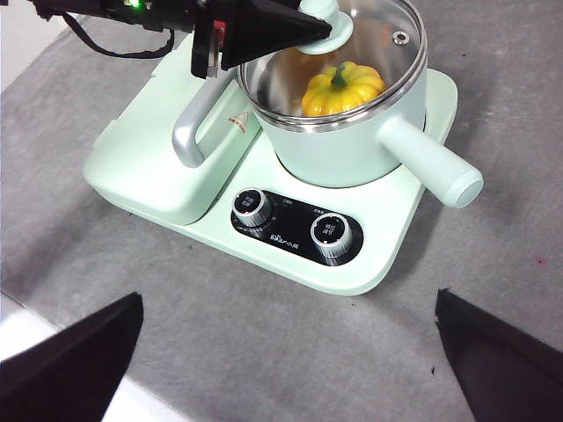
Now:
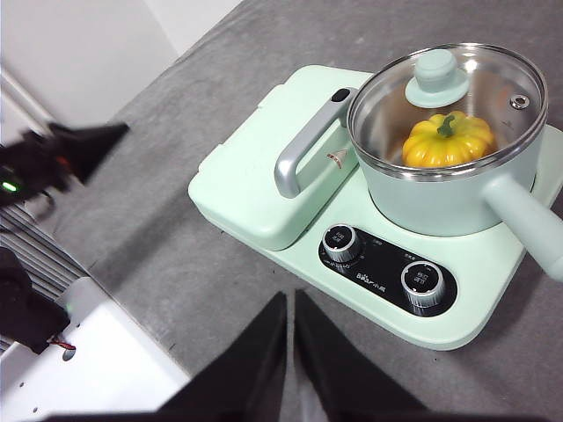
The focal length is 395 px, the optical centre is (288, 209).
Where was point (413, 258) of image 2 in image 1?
[321, 212]
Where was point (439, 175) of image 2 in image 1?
[335, 122]
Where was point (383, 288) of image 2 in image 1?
[296, 245]
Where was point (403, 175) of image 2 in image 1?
[303, 128]
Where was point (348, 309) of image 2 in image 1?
[269, 272]
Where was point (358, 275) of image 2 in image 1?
[271, 237]
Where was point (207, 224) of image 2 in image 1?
[112, 208]
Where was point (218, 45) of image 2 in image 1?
hidden
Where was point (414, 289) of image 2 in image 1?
[324, 241]
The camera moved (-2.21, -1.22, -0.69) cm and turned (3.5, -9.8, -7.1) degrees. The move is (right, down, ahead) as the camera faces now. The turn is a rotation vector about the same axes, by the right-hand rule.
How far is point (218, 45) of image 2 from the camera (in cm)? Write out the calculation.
Same point in image 1: hidden, so can't triangulate
Depth by eye ≈ 88.9 cm
